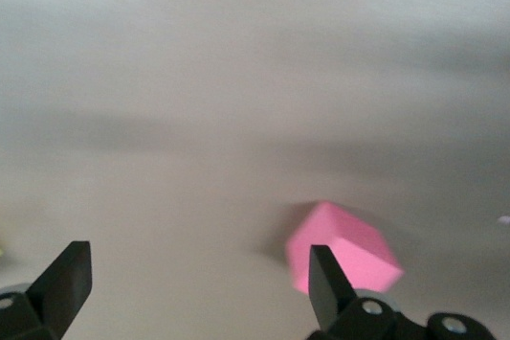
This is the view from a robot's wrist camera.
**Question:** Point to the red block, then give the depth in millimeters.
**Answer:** (343, 247), 291 mm

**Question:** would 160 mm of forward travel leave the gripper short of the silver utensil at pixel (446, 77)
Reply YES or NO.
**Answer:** No silver utensil in view, so I can't say.

